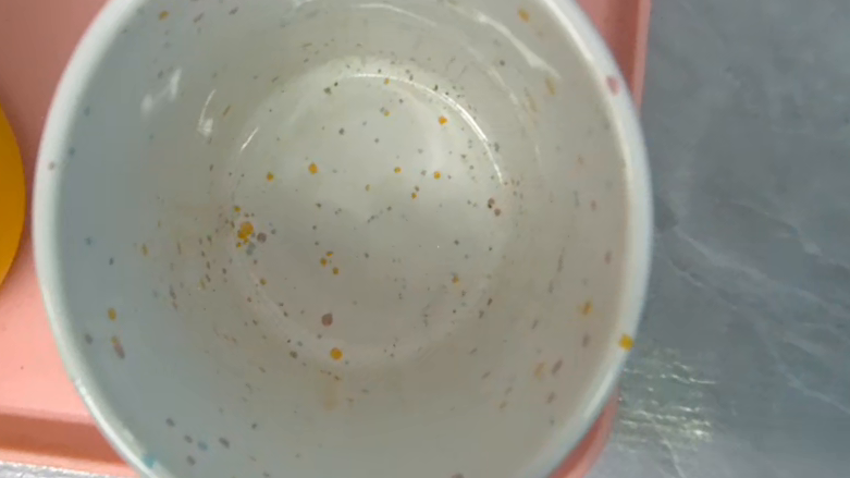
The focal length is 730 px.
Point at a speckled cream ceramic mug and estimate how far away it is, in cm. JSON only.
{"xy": [342, 213], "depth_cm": 19.1}
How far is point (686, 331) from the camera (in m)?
0.196
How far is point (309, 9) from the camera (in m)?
0.141
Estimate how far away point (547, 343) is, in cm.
12.3
